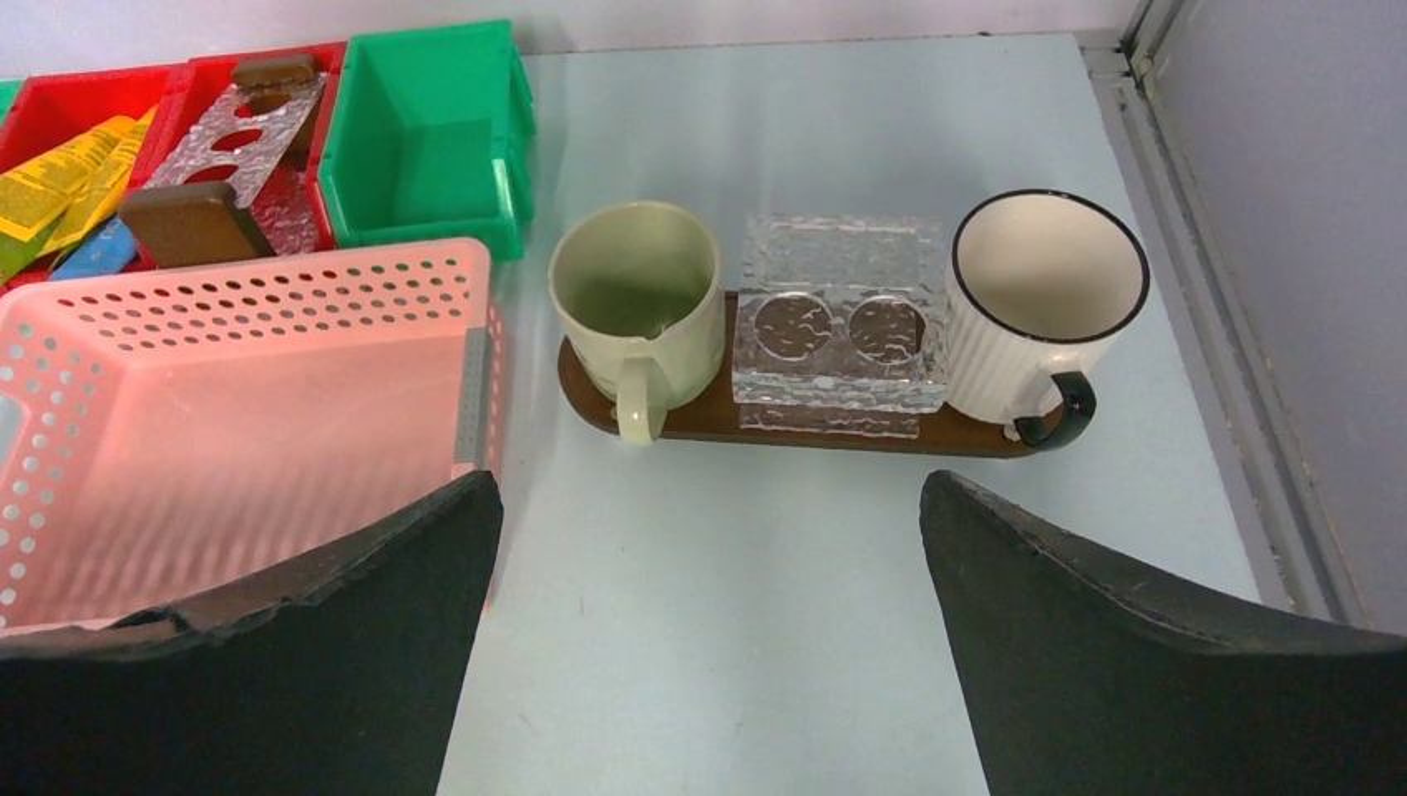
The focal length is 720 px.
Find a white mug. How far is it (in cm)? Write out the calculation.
Position in the image: (1047, 274)
Opposite edges: (981, 418), (1081, 200)
Size in the image = sqrt((1081 - 981)**2 + (418 - 200)**2) = 240 px
Physical size ~ 11.7 cm
Depth = focal length * physical size / size in the image = 720 * 11.7 / 240 = 35.1 cm
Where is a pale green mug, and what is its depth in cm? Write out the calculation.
Position in the image: (632, 272)
Opposite edges: (602, 211), (695, 397)
Size in the image = sqrt((695 - 602)**2 + (397 - 211)**2) = 208 px
Physical size ~ 11.0 cm
Depth = focal length * physical size / size in the image = 720 * 11.0 / 208 = 38.1 cm
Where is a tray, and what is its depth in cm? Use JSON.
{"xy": [701, 422], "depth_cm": 40.9}
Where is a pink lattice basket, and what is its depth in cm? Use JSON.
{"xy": [251, 398], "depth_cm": 46.7}
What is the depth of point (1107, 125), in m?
0.551
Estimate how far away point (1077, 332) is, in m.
0.355
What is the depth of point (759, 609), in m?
0.385
